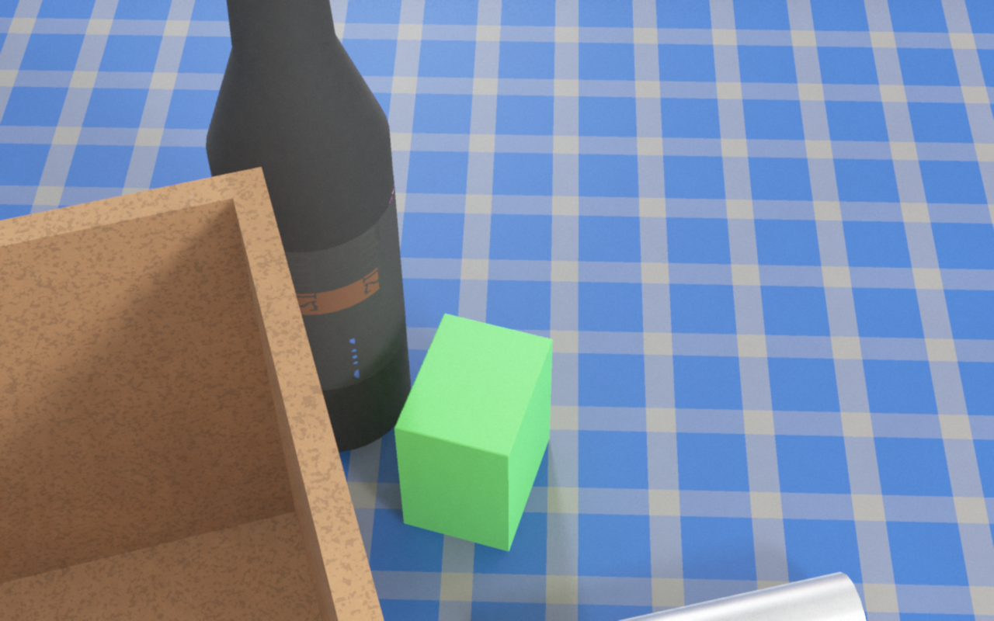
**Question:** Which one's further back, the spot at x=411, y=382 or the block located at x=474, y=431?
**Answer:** the spot at x=411, y=382

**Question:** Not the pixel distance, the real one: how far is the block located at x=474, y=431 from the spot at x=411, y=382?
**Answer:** 9.5 cm

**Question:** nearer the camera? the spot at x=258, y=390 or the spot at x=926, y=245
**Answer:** the spot at x=258, y=390

